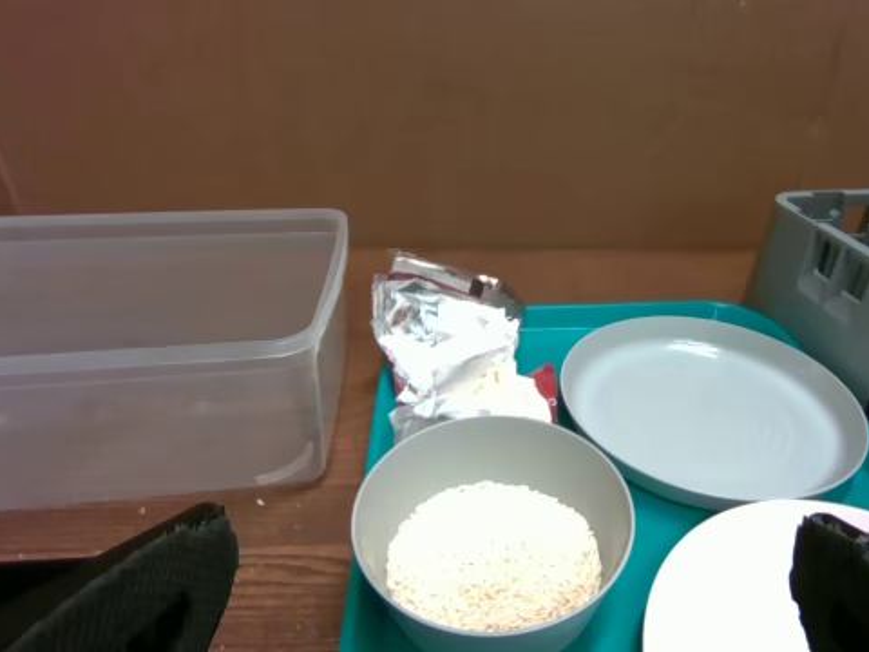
the foil wrapper at (448, 314) horizontal side vs hand = left
the foil wrapper at (448, 314) offset from the jaw tips along pointing direction (centimeters) = 28.2
lateral move to align with the bowl at (500, 450) (centimeters; positive means left) = 0.8
